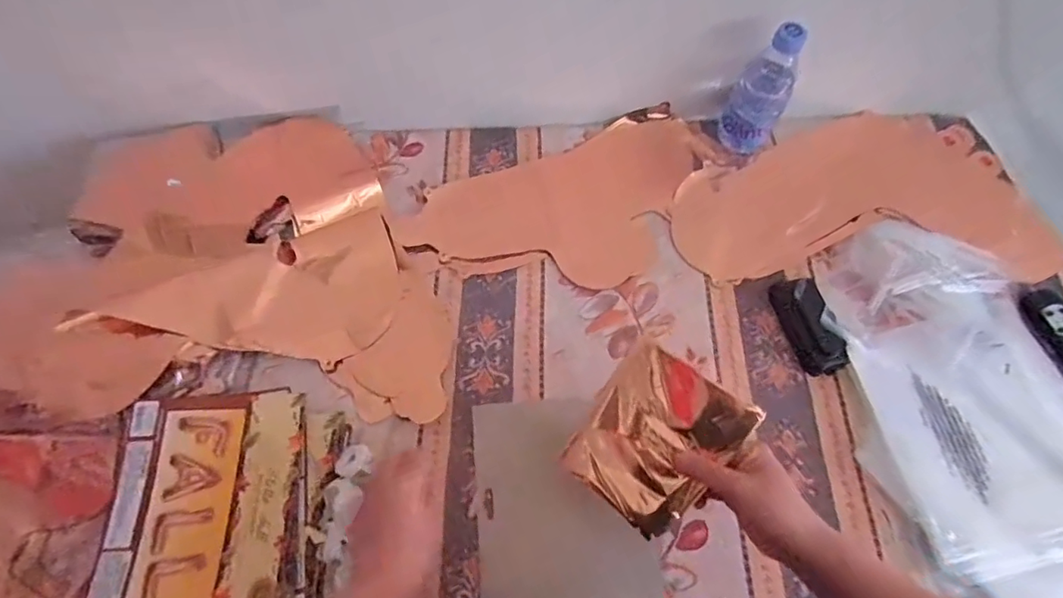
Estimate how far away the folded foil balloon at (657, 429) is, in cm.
46.0
